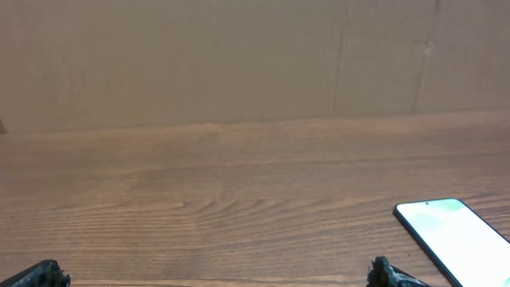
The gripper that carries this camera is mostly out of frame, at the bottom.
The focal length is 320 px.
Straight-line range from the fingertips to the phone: 12 in.
